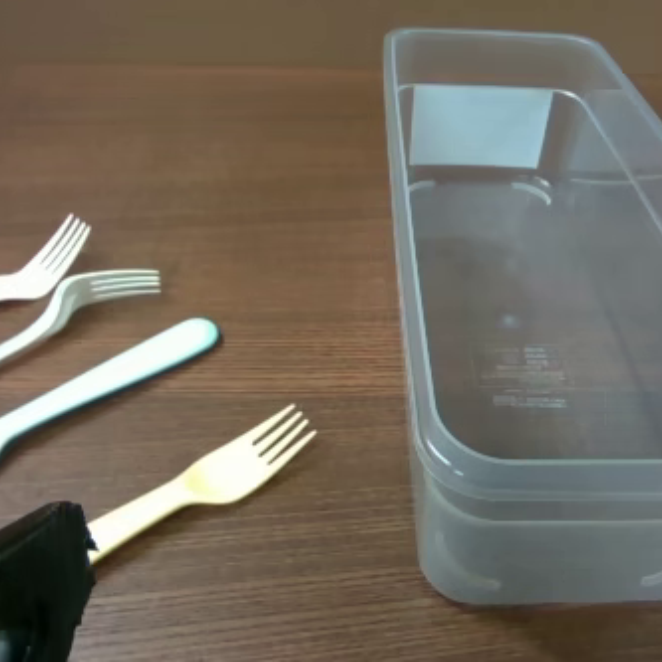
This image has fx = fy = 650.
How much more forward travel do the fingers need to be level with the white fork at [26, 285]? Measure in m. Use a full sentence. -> Along where the gripper points, the separation between its tips and the white fork at [26, 285] is 0.238 m.
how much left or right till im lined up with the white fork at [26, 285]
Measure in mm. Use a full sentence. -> With respect to the gripper tips, the lateral displacement of the white fork at [26, 285] is 198 mm left.
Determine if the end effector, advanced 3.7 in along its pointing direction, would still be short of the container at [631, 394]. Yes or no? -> Yes.
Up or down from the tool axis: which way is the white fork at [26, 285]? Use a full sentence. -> In the gripper's own frame, pointing straight at the white fork at [26, 285] requires the gripper to move down.
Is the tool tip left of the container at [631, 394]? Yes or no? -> Yes.
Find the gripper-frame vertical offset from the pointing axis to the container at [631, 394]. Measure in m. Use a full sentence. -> The TCP, moving up or down in the gripper's frame to center on the container at [631, 394], needs to go 0.103 m down.
